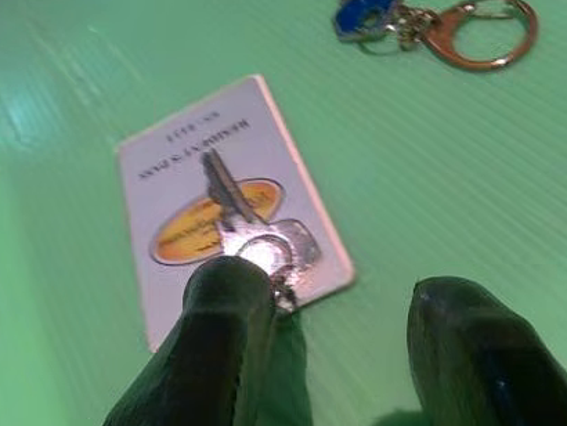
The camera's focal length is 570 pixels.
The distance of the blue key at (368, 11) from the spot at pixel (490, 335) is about 11.9cm.
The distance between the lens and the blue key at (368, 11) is 16.5cm.
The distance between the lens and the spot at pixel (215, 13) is 20.9cm.
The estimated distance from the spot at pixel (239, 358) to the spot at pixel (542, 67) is 11.3cm.
